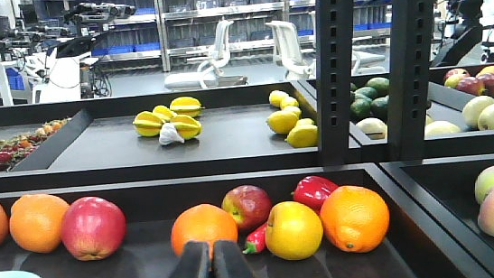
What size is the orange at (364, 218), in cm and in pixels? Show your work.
Real span ≈ 9.1 cm
Edge pixels: (321, 218), (388, 218)
Apparent span = 388 − 321 = 67 px
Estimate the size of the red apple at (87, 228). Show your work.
Real span ≈ 9.4 cm
Edge pixels: (61, 228), (125, 228)
Apparent span = 125 − 61 = 64 px
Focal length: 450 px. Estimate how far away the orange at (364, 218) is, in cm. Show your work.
Depth = focal length × real span ÷ apparent span = 450 × 9.1 ÷ 67 = 61.1 cm
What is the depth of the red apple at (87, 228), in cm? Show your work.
Depth = focal length × real span ÷ apparent span = 450 × 9.4 ÷ 64 = 66.1 cm
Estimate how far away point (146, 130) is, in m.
1.304
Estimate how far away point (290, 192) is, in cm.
79.0
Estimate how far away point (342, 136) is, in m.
0.794
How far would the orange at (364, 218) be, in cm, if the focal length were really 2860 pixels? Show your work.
Depth = focal length × real span ÷ apparent span = 2860 × 9.1 ÷ 67 = 388.4 cm
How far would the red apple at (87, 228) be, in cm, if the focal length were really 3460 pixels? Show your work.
Depth = focal length × real span ÷ apparent span = 3460 × 9.4 ÷ 64 = 508.2 cm
